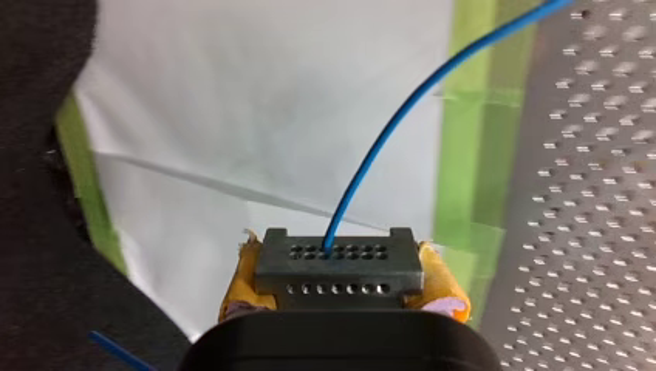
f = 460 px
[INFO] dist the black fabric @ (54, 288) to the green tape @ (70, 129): 185 millimeters
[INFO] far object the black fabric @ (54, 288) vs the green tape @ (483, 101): The black fabric
